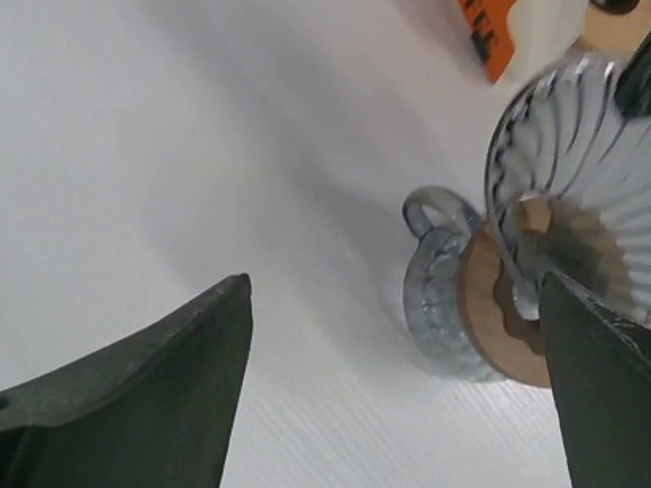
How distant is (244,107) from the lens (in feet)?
1.349

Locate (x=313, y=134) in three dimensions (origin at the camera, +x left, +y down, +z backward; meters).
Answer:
(0.007, -0.073, -0.417)

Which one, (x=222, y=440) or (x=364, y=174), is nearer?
(x=222, y=440)

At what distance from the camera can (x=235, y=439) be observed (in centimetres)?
38.4

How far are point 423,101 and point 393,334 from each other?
0.165m

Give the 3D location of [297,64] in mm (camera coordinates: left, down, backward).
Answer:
(18, -122, -422)

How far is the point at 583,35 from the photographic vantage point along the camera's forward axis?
0.440 metres

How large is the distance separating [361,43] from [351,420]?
25.4 centimetres

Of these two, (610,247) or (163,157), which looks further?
(163,157)

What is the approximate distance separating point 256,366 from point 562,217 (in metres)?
0.211

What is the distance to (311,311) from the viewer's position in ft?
1.319

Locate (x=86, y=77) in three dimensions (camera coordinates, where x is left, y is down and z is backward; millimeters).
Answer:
(145, -103, -396)

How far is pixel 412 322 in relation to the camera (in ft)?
1.287

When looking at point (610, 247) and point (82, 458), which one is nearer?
point (82, 458)

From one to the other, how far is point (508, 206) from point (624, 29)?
30.6cm

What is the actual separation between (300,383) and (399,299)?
0.273 feet

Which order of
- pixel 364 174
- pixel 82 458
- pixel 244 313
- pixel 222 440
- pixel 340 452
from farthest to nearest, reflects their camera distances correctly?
pixel 364 174 > pixel 340 452 > pixel 244 313 > pixel 222 440 > pixel 82 458

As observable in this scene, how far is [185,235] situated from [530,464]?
0.273 meters

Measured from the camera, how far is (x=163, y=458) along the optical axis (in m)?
0.101

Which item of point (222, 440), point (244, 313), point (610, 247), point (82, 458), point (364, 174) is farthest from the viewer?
point (364, 174)

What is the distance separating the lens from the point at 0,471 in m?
0.063

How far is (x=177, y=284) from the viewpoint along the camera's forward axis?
1.277 ft

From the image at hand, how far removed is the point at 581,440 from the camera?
0.115m
